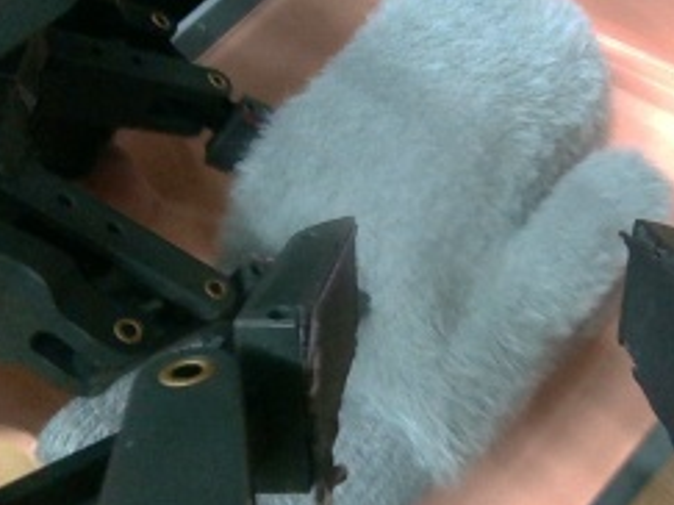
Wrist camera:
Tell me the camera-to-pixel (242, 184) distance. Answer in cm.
about 17.4 centimetres

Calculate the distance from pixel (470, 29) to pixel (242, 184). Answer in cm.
about 8.6 centimetres

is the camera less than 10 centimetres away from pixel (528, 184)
no

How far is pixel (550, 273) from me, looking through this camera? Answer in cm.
about 16.1 centimetres

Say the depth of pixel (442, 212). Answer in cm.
about 16.6 centimetres

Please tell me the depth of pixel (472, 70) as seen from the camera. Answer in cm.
about 18.0 centimetres

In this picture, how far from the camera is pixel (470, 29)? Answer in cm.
about 18.5 centimetres

